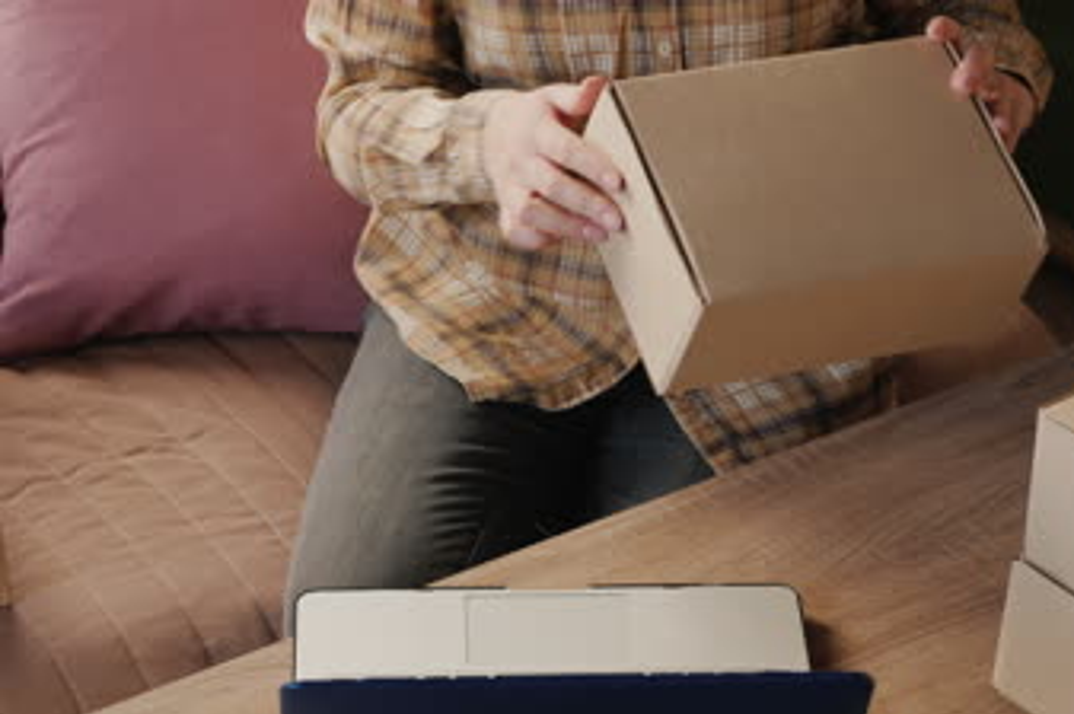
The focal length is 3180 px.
Prompt: camera to the gray jeans at (466, 470) distance pls
Response: 2.18 m

Prompt: Say the depth of the cardboard box held in hands at (811, 211).
Response: 1.84 m

Prompt: Point (756, 183) or point (514, 492), farther from camera?
Response: point (514, 492)

Prompt: How far off is the cardboard box held in hands at (811, 211) from the gray jeans at (466, 470)?
Response: 0.43 m

Prompt: How much distance lies between point (756, 183) and point (33, 435), point to point?
Response: 0.75 m

Prompt: Tell me the distance from the camera to point (508, 269).
Response: 2.21 m

